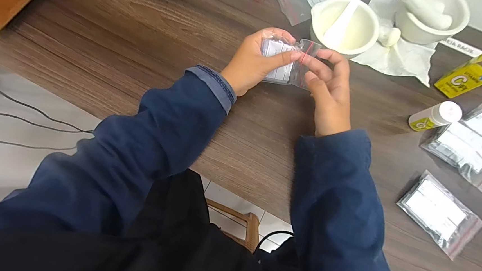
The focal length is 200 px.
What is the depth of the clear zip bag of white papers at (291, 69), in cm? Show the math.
Edge pixels: (262, 36), (321, 47)
Actual span ≈ 8.4 cm
Span in the image = √((321 − 262)² + (47 − 36)²) = 60 px
Depth = focal length × actual span / span in the image = 200 × 8.4 / 60 = 28.0 cm
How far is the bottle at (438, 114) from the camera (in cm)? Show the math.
Edge pixels: (408, 125), (460, 108)
Actual span ≈ 7.9 cm
Span in the image = √((460 − 408)² + (125 − 108)²) = 55 px
Depth = focal length × actual span / span in the image = 200 × 7.9 / 55 = 28.7 cm
